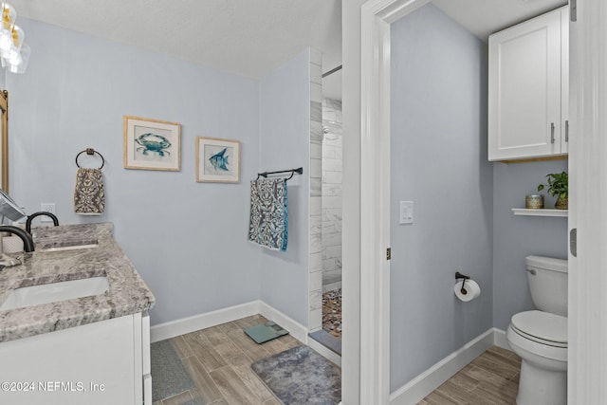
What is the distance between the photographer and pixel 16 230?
109cm

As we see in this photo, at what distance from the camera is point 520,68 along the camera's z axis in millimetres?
2014

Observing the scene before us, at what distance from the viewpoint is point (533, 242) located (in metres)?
2.19

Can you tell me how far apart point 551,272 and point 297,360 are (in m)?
1.84

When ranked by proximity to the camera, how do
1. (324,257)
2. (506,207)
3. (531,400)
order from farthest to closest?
(324,257)
(506,207)
(531,400)

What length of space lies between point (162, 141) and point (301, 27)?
56.6 inches

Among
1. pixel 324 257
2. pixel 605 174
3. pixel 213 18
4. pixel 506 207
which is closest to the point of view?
pixel 605 174

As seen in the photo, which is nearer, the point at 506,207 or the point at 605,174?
the point at 605,174

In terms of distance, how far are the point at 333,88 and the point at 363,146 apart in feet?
7.30

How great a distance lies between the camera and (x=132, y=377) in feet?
2.73

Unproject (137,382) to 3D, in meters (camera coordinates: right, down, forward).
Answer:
(-0.47, 0.52, 0.84)

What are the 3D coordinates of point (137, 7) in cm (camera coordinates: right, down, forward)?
(-104, -123, 185)

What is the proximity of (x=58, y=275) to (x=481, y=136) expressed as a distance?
8.83ft

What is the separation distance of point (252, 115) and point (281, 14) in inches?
45.4

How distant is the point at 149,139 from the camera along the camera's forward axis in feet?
7.93

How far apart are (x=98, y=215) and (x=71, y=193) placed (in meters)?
0.23

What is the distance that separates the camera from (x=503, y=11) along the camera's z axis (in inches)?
76.5

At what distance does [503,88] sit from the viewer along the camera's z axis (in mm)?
2092

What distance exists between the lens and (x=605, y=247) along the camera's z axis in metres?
0.73

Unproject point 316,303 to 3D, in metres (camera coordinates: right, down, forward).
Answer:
(0.11, 0.85, 2.46)

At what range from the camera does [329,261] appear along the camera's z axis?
3664 mm

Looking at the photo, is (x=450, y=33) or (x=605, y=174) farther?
(x=450, y=33)

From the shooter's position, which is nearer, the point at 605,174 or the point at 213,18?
the point at 605,174
